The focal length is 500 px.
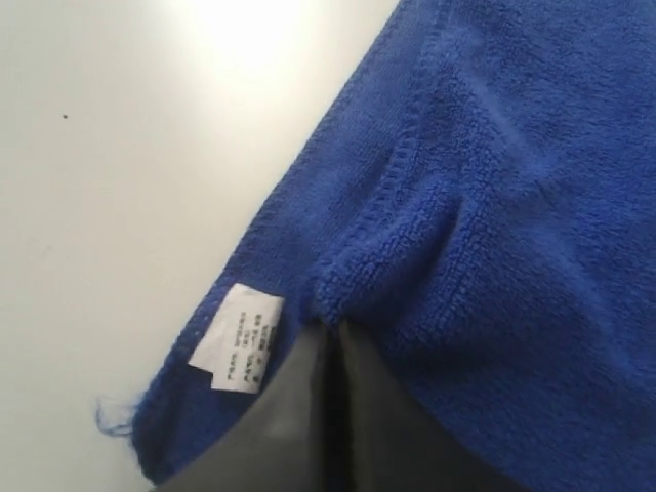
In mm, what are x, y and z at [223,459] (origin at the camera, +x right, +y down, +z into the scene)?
(-13, 31, 66)

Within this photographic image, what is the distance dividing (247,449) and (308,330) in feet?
0.134

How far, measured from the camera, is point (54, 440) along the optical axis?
5.46 inches

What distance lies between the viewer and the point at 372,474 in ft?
0.203

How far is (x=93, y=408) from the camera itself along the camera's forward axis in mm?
142

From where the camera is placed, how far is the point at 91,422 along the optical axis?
0.460 feet

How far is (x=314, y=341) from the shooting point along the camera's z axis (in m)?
0.102

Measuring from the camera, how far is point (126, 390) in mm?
144

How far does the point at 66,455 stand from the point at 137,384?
2.5 cm

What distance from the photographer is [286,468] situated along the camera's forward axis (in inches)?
2.49

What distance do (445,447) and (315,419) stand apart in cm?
1.9

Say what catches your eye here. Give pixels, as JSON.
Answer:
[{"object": "blue towel", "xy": [513, 205]}, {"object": "white label", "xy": [241, 343]}, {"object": "frayed thread", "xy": [111, 418]}]

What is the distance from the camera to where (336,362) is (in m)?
0.101

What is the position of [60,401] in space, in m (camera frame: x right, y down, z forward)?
(-0.074, 0.050, 0.143)

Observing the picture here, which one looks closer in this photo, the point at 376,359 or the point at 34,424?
the point at 376,359

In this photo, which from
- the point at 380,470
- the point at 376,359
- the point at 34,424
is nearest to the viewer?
the point at 380,470

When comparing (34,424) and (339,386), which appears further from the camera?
(34,424)
